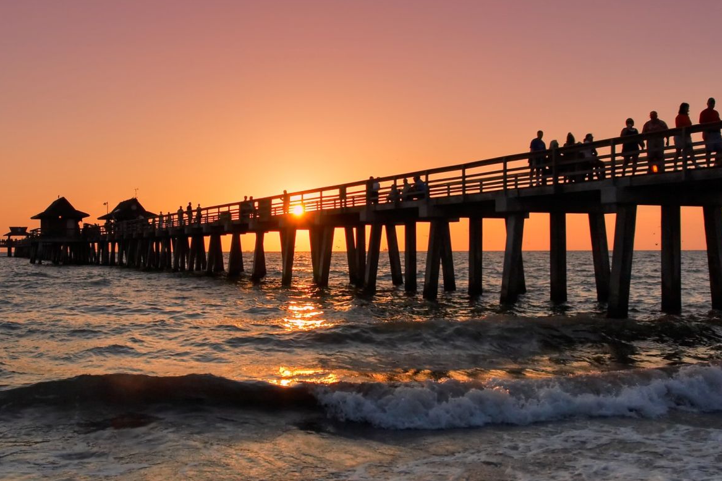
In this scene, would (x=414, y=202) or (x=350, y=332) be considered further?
(x=414, y=202)

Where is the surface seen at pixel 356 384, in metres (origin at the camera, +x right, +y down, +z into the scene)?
(-0.06, 1.74, 8.59)

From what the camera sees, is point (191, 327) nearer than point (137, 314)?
Yes

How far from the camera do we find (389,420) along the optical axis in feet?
25.9

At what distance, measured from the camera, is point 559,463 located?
633 centimetres

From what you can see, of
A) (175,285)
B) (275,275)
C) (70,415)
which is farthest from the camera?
(275,275)

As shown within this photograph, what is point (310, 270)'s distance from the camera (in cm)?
6639

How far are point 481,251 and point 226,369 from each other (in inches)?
546

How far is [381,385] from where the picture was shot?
848 cm

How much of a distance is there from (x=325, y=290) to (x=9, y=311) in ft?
37.6

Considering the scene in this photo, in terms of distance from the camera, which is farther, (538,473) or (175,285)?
(175,285)

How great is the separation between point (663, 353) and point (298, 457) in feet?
26.3

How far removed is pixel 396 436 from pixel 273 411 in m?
1.72

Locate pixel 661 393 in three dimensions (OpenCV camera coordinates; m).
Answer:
(3.54, 1.81, 8.72)

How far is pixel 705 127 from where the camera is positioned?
1381cm

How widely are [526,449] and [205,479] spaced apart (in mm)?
2998

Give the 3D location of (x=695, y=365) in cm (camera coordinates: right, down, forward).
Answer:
(429, 162, 953)

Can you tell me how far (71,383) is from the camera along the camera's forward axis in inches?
352

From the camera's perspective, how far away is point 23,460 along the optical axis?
21.0 ft

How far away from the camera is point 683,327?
50.6ft

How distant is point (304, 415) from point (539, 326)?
799 centimetres

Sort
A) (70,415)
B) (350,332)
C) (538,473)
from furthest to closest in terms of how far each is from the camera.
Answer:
(350,332) > (70,415) > (538,473)

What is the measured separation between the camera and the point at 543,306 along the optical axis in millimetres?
21322
